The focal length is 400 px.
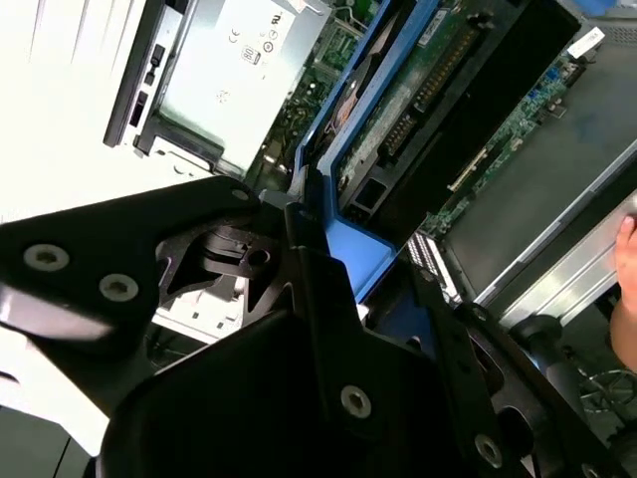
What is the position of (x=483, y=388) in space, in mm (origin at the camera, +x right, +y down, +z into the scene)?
(36, 33, 85)

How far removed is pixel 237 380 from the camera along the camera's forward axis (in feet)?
0.218

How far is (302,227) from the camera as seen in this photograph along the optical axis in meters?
0.111

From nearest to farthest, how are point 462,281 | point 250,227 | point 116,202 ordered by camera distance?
point 116,202, point 250,227, point 462,281

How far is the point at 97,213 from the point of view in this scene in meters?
0.080

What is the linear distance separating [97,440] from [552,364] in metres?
0.640

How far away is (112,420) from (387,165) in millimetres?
102

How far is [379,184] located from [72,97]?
249 mm

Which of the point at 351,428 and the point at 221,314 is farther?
the point at 221,314

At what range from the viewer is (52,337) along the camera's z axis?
6.4cm

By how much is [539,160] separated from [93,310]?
434mm

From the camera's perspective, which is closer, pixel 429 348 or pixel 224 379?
pixel 224 379

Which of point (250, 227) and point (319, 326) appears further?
point (250, 227)

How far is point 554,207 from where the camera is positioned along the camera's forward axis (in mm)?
336

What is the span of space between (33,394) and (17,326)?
0.016 m

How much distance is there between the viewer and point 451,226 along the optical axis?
0.488 metres

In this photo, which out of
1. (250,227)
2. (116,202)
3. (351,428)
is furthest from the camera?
(250,227)

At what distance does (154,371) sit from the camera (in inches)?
2.72

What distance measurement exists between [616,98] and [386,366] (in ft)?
1.292

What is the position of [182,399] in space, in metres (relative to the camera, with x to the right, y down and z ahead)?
(-0.020, 0.025, 0.060)

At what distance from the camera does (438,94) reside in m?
0.116

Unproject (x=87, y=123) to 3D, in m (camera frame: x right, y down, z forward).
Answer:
(-0.165, -0.081, 0.279)

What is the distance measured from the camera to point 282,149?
423mm
